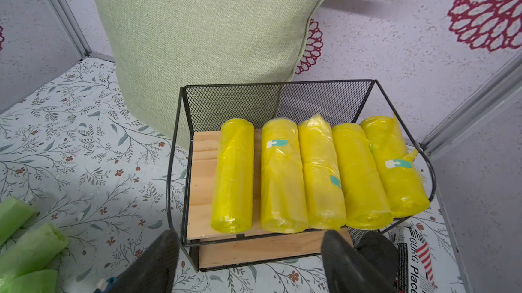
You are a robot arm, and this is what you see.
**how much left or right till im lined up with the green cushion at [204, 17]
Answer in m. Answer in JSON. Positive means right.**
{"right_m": -0.069}

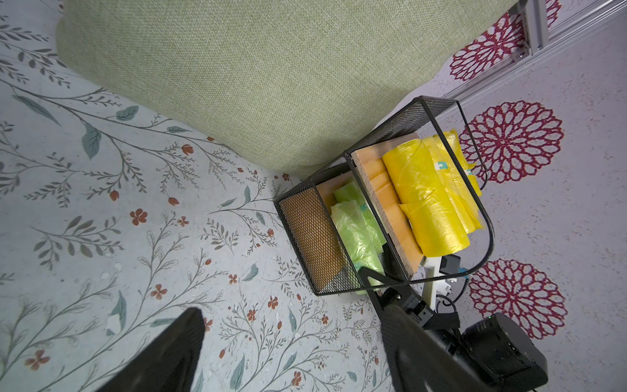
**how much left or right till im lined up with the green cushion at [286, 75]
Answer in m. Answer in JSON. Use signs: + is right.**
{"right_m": -0.012}

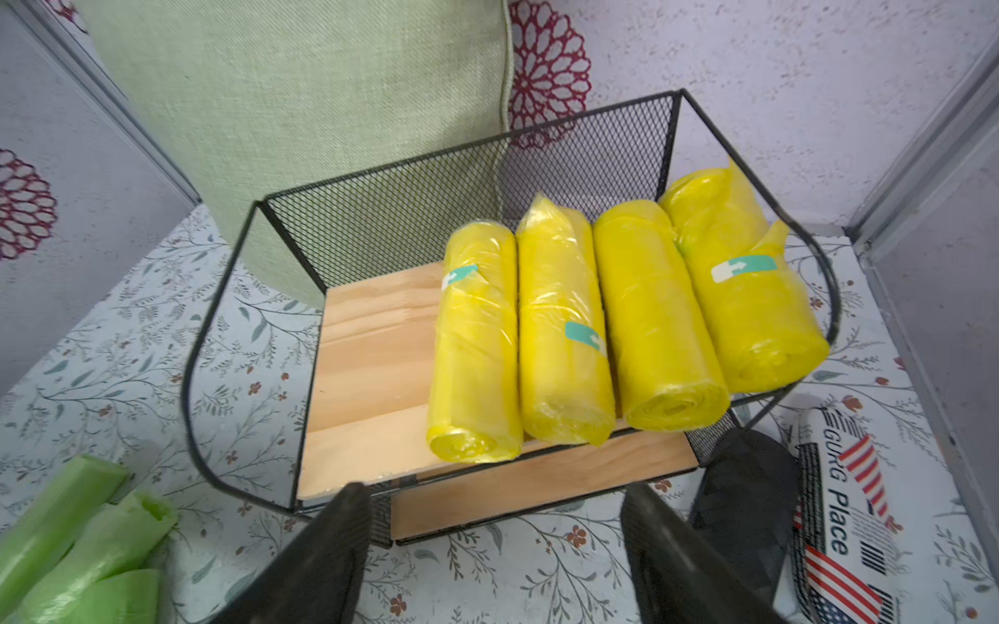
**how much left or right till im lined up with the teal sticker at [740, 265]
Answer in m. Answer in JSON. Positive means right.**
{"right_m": 0.128}

